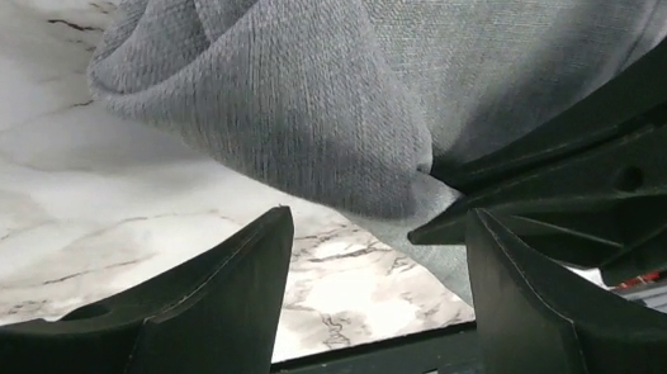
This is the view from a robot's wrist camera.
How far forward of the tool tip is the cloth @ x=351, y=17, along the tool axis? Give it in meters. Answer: 0.023 meters.
